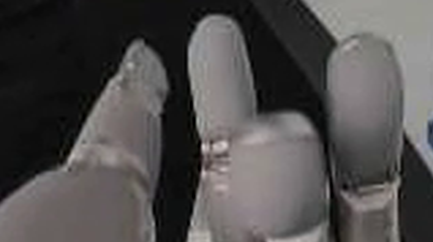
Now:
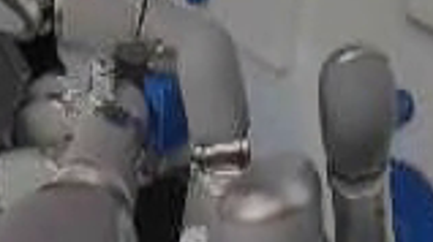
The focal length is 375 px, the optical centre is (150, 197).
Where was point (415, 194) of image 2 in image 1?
out of view
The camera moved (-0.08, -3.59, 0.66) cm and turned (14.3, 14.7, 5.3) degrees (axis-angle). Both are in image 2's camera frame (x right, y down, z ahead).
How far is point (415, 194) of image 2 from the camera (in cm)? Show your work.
Same point in image 1: out of view, so can't triangulate
Depth ≈ 14.4 cm
